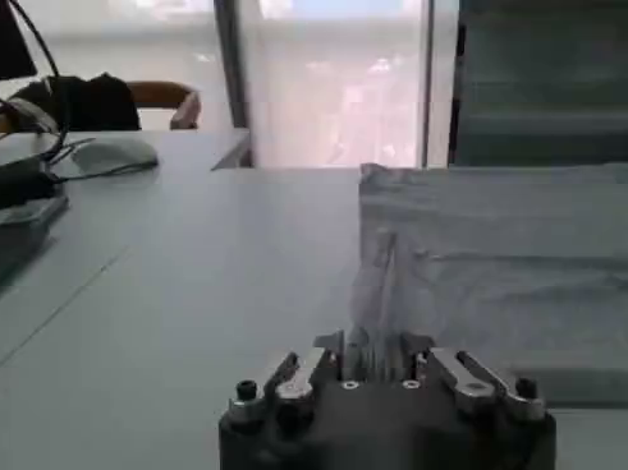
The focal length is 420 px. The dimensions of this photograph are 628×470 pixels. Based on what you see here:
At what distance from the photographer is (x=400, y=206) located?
14.39 inches

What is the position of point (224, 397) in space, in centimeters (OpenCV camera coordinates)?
(-4.4, 8.1, 21.2)

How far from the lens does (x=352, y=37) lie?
1458mm

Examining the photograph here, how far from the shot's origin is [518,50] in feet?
3.904

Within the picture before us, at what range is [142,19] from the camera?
1.581 meters

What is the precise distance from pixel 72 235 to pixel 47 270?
0.061 m

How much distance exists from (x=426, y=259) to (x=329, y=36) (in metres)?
1.387

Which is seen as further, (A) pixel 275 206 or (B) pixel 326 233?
(A) pixel 275 206

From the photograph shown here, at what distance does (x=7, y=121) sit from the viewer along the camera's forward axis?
1293 millimetres

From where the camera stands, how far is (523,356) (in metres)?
0.195

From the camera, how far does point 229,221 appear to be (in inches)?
15.55

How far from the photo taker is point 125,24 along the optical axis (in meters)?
1.601

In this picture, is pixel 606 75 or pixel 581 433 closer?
pixel 581 433

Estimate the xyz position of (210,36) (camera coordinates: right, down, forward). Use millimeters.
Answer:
(-371, -720, 1564)

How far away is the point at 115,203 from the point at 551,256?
41.2cm

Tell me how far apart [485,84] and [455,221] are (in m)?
1.082

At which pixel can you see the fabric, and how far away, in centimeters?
(551, 268), 26.1 centimeters

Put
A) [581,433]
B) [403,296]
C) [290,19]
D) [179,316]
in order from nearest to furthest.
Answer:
1. [581,433]
2. [403,296]
3. [179,316]
4. [290,19]
